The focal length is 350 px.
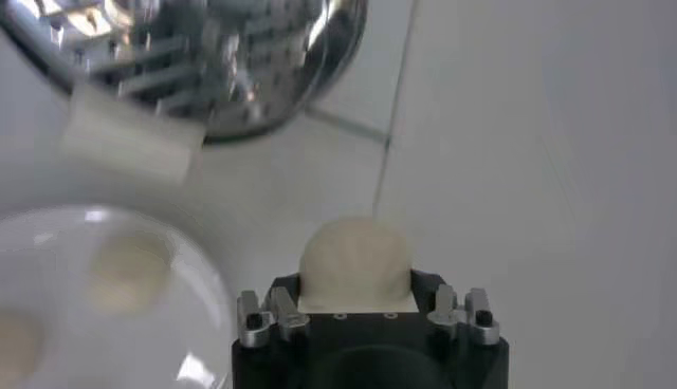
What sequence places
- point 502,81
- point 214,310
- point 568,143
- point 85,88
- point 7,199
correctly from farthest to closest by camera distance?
1. point 568,143
2. point 502,81
3. point 214,310
4. point 7,199
5. point 85,88

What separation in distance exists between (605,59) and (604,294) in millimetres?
436

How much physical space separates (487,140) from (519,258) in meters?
0.184

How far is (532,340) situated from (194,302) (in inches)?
19.18

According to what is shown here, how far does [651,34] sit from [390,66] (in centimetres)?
57.8

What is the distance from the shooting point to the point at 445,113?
0.525 metres

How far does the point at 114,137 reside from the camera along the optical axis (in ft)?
0.942

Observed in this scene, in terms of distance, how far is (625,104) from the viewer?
26.75 inches

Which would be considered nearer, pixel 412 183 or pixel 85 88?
pixel 85 88

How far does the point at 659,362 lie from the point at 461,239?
52.6 centimetres

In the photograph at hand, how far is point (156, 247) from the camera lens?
0.402 m

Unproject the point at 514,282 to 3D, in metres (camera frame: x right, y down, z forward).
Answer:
(0.255, 0.120, 0.509)

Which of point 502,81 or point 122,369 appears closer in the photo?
point 122,369

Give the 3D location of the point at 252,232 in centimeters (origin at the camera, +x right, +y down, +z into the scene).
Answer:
(-11.9, 4.2, 46.8)

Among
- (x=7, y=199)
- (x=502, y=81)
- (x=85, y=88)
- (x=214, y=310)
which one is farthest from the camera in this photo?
(x=502, y=81)

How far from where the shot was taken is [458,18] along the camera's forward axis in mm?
549

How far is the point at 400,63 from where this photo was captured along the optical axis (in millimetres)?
607

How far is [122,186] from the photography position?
39.2 cm

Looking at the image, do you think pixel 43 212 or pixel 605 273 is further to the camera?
pixel 605 273

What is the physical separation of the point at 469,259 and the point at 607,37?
0.542 m

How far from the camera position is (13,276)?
0.341 metres

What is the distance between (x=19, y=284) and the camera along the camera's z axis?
1.127 feet

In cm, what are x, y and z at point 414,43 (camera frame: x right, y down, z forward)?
(13.0, -28.1, 62.1)
